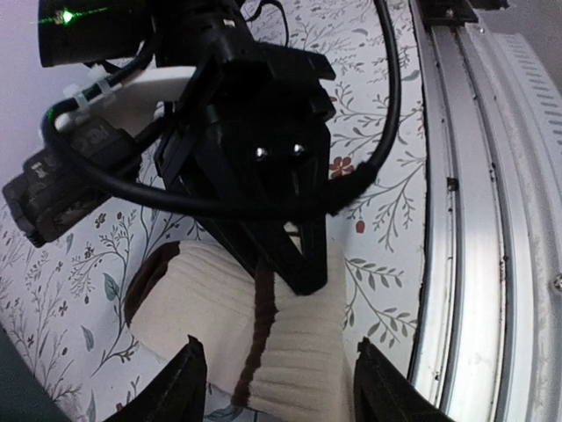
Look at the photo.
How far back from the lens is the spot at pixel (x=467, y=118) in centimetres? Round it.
18
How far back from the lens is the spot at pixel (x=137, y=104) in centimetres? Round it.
11
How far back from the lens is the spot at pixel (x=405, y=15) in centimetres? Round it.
30
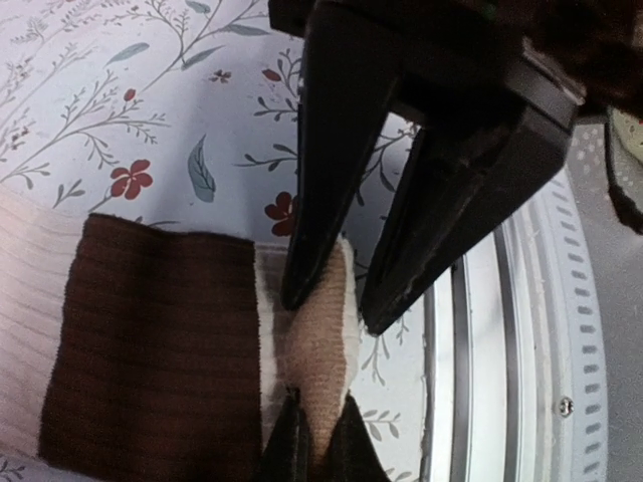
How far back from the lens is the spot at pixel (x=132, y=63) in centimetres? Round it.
14
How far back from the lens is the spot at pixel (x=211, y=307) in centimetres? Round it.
10
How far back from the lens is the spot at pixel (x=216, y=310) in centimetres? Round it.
10
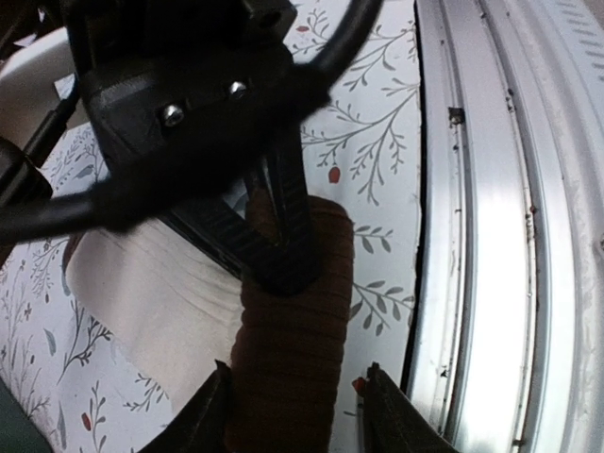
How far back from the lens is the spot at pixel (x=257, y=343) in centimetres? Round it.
9
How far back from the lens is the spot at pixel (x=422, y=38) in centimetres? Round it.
16
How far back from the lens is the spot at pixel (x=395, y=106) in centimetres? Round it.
14
